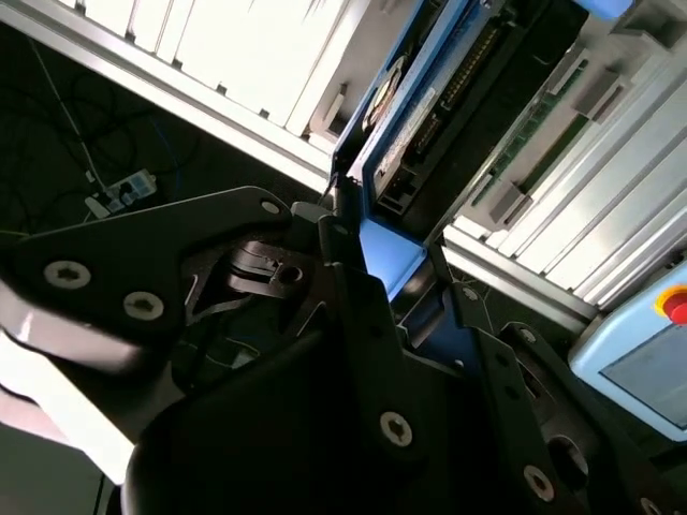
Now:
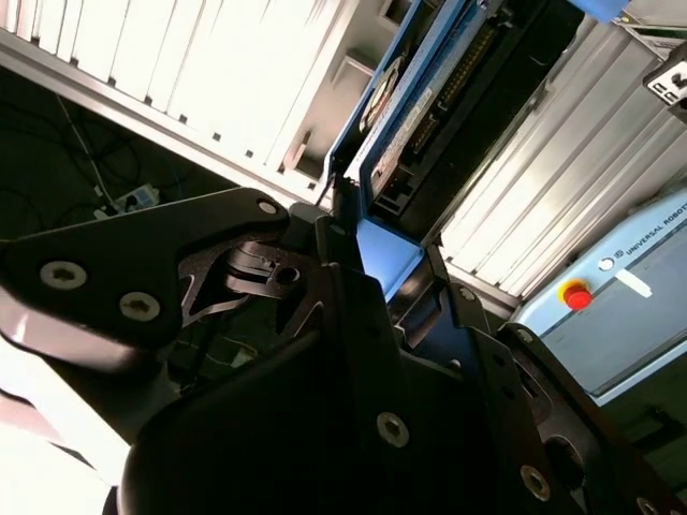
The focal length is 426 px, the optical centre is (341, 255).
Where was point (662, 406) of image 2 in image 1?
out of view
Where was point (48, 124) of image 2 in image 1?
[35, 102]
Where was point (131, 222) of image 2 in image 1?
on the gripper
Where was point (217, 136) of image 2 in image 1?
[223, 89]
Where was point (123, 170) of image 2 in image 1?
[118, 153]
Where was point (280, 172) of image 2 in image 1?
[304, 138]
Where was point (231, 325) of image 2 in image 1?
[231, 326]
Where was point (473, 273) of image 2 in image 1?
[542, 274]
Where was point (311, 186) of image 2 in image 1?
hidden
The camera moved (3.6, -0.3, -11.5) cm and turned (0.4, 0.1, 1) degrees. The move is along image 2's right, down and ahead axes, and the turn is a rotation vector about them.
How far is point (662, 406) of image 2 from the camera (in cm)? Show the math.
Match in image 1: out of view, so can't triangulate
Depth ≈ 183.9 cm
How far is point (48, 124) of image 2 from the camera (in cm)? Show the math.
Match in image 1: (35, 102)
Lens distortion: small
Without the rotation = (35, 102) rotated by (-0.4, -0.1, -1) degrees = (32, 111)
Parallax in x = 32 - 48 = -16 px
Pixels from centre = 32 - 341 = -309 px
Depth = (focal length × move right - pixels from centre × move ahead) / parallax = (426 × 3.6 - (-309) × (-11.5)) / (-16) = (1533.6 - 3553.5) / (-16) = -2019.9 / (-16) = 126.2 cm
